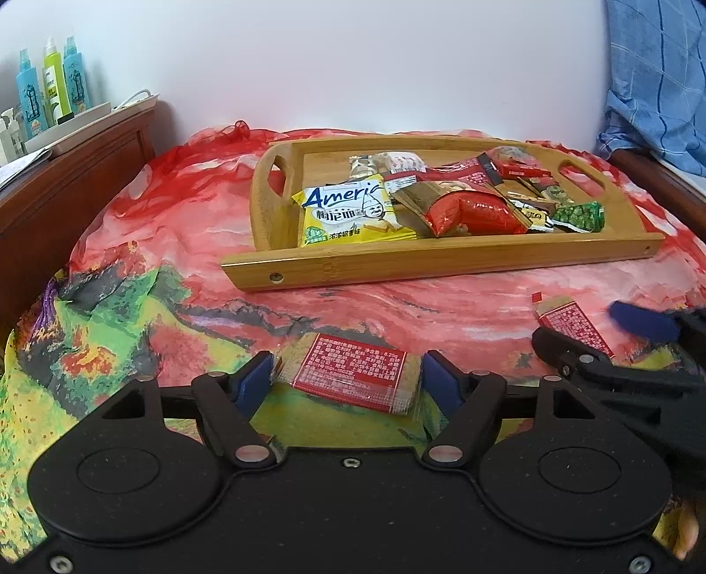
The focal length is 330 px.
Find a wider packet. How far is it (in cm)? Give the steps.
Location: (353, 375)
Edge pixels: (342, 403), (356, 340)
Size in pixels = sqrt((356 - 342)^2 + (403 - 340)^2) = 65 px
True size: about 3.0 cm
Distance = focal length * true size / size in pixels = 330 * 3.0 / 65 = 15.2 cm
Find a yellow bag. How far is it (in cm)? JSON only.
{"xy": [349, 212], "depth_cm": 22.4}
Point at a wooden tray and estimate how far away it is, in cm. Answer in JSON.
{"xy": [441, 265], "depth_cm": 20.0}
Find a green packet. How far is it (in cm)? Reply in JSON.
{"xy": [578, 217], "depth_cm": 22.4}
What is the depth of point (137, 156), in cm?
45.0
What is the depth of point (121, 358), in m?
0.167
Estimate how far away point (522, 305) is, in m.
0.188
